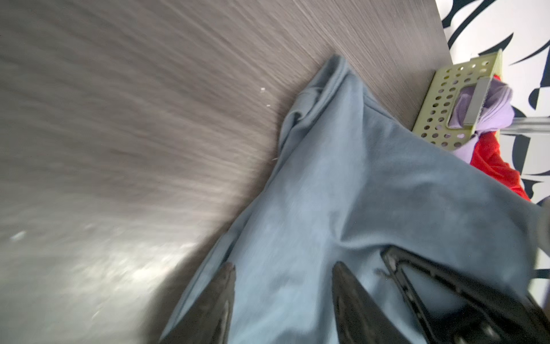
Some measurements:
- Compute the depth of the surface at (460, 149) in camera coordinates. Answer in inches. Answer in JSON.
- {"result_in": 10.0}
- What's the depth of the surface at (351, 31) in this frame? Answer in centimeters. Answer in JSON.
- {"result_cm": 21.1}
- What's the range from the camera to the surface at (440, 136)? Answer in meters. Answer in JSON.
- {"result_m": 0.301}
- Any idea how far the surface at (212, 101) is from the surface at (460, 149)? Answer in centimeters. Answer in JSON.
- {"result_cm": 30.9}
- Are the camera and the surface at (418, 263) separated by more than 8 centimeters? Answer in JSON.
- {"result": true}
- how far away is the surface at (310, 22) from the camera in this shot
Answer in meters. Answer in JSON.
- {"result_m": 0.175}
